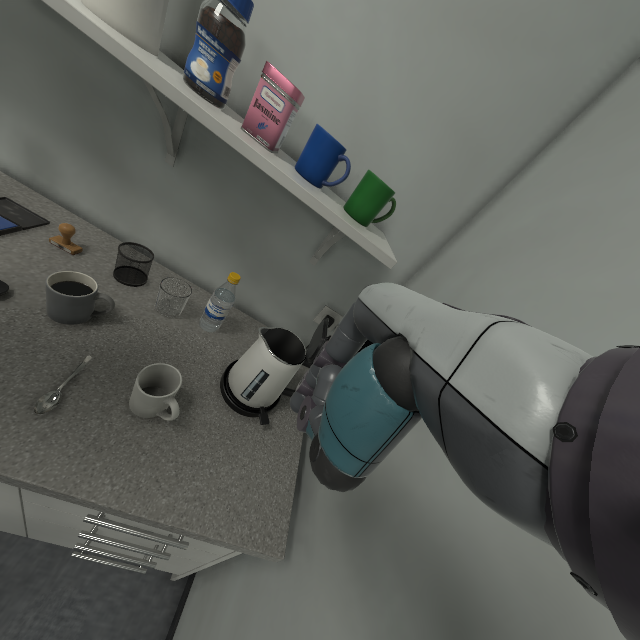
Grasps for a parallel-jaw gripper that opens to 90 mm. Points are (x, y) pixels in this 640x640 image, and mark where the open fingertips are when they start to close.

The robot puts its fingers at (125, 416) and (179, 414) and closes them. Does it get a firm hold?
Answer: No

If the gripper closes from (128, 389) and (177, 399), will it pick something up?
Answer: Yes

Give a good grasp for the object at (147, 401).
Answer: [[128, 395], [180, 392]]

